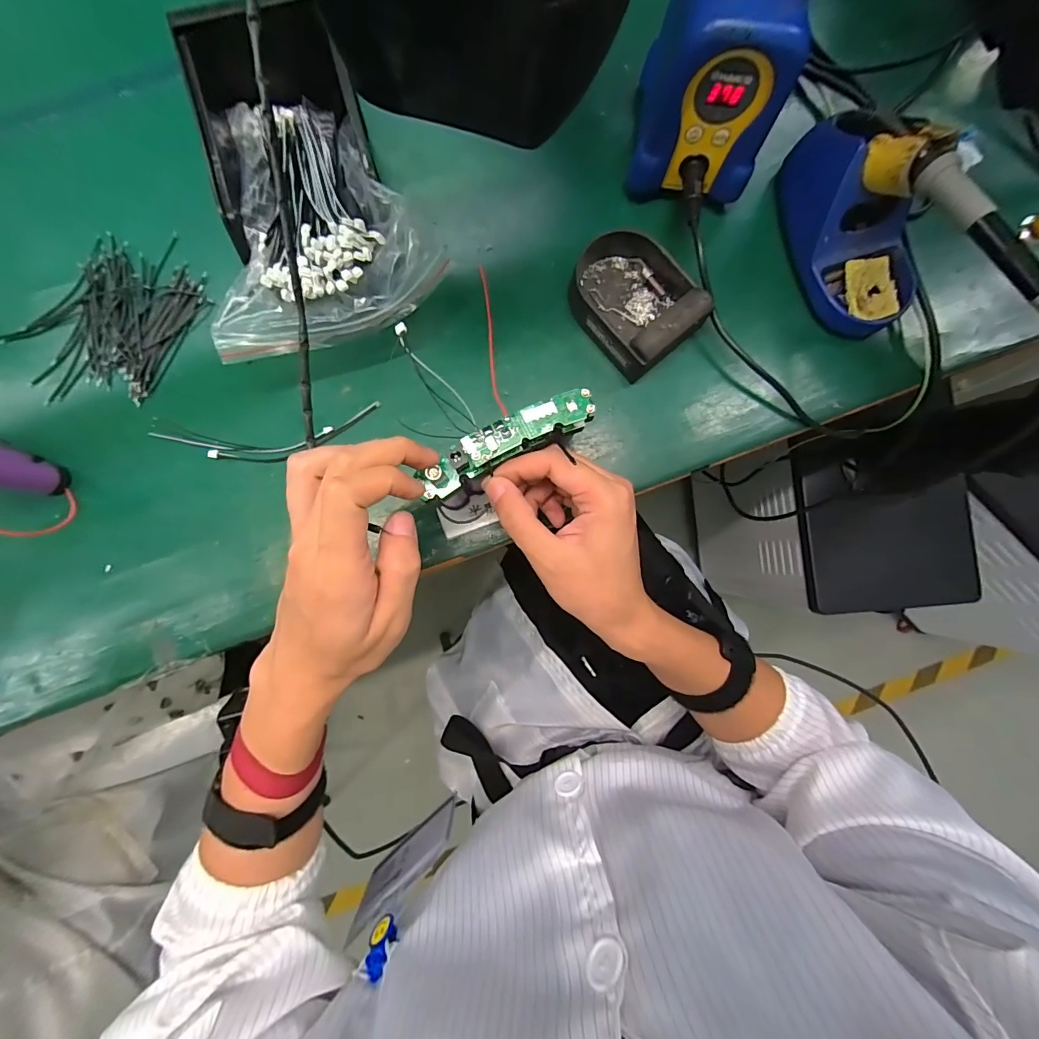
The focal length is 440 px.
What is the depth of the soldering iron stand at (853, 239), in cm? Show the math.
Edge pixels: (848, 111), (846, 338)
Physical size ≈ 17.0 cm
Size in pixels = √((848 - 846)² + (338 - 111)²) = 227 px
Distance = focal length · physical size / size in pixels = 440 · 17.0 / 227 = 33.0 cm
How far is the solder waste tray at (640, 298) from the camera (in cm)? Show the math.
Edge pixels: (588, 244), (677, 346)
Physical size ≈ 10.6 cm
Size in pixels = √((677 - 588)² + (346 - 244)²) = 135 px
Distance = focal length · physical size / size in pixels = 440 · 10.6 / 135 = 34.5 cm
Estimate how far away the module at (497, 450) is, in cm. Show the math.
Edge pixels: (424, 484), (591, 397)
Physical size ≈ 11.2 cm
Size in pixels = √((591 - 424)² + (484 - 397)²) = 188 px
Distance = focal length · physical size / size in pixels = 440 · 11.2 / 188 = 26.2 cm
